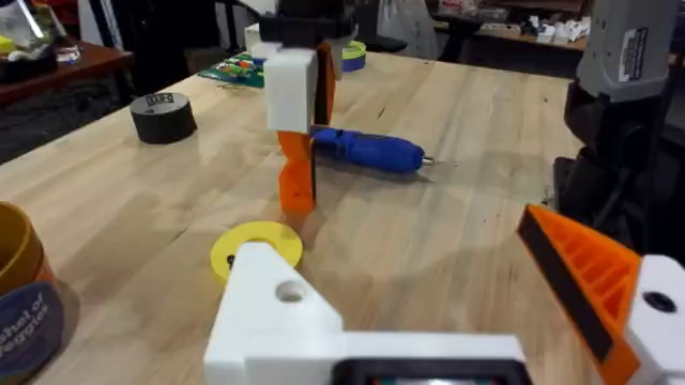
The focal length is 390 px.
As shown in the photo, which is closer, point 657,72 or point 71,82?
point 657,72

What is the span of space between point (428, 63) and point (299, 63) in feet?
2.372

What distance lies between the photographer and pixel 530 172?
1.768 feet

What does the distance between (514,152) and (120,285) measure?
1.761 feet

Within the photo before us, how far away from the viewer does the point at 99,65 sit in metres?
1.237

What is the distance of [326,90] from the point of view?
13.70 inches

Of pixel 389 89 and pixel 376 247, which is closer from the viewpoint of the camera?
pixel 376 247

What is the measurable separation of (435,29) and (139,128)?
1.514 meters

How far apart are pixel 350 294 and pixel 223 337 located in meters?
0.258

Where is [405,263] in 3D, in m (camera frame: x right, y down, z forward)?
(0.066, 0.068, 0.396)

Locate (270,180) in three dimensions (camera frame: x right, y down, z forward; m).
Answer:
(-0.092, -0.022, 0.517)

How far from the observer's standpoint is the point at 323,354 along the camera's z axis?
0.097 m

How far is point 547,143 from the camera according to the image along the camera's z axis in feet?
1.990

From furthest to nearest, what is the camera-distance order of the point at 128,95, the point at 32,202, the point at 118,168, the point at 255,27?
the point at 128,95 → the point at 255,27 → the point at 118,168 → the point at 32,202

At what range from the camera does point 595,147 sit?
38.3 cm

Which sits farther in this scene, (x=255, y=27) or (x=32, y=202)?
(x=255, y=27)

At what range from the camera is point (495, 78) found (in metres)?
0.844

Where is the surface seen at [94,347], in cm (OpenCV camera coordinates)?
(-19.9, 12.2, 31.7)

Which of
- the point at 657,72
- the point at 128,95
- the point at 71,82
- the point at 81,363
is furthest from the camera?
the point at 128,95

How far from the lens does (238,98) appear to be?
0.740 m

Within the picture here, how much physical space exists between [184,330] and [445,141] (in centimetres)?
45.3

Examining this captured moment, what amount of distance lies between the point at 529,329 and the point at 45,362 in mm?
395

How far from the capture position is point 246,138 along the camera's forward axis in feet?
2.009
